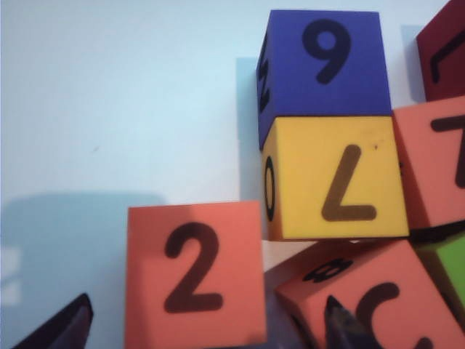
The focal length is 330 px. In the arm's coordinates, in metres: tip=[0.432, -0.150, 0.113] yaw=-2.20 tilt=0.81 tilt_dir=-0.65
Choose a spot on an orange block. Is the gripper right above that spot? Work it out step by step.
Orange block: pixel (196, 294)
Spot straight below the gripper: (210, 301)
Error right in the image ≈ -0.005 m
Error up in the image ≈ 0.003 m
Image right, in the arm's axes = (cos(yaw), sin(yaw)) = (cos(-2.20), sin(-2.20)) = (-0.589, -0.808)
Image up, in the arm's axes = (-sin(yaw), cos(yaw)) = (0.808, -0.589)
Move = error right × image right + error up × image up = -0.005 × (-0.589, -0.808) + 0.003 × (0.808, -0.589) = (0.005, 0.002) m
Target = tip + move = (0.432, -0.150) + (0.005, 0.002) = (0.437, -0.148) m
Distance to move = √(0.005² + 0.002²) = 0.005 m
Lined up (within 0.02 m)? 0.005 < 0.02, so yes
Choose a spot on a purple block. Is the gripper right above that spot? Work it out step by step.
Purple block: pixel (322, 65)
Spot straight below the gripper: (210, 301)
Error right in the image ≈ 0.044 m
Error up in the image ≈ 0.098 m
Image right, in the arm's axes = (cos(yaw), sin(yaw)) = (cos(-2.20), sin(-2.20)) = (-0.589, -0.808)
Image up, in the arm's axes = (-sin(yaw), cos(yaw)) = (0.808, -0.589)
Move = error right × image right + error up × image up = 0.044 × (-0.589, -0.808) + 0.098 × (0.808, -0.589) = (0.053, -0.093) m
Target = tip + move = (0.432, -0.150) + (0.053, -0.093) = (0.485, -0.243) m
Distance to move = √(0.053² + (-0.093)²) = 0.107 m
Lined up (within 0.02 m)? 0.107 ≥ 0.02, so no
